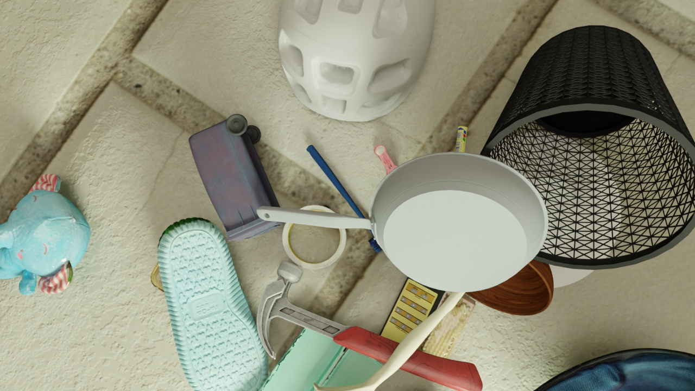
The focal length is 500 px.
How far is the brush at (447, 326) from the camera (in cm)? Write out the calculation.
Edge pixels: (473, 299), (432, 354)
Actual size parallel to the image plane ≈ 9.7 cm
Size in pixels = √((473 - 432)² + (354 - 299)²) = 69 px
Distance = focal length × actual size / size in pixels = 500 × 9.7 / 69 = 70.3 cm
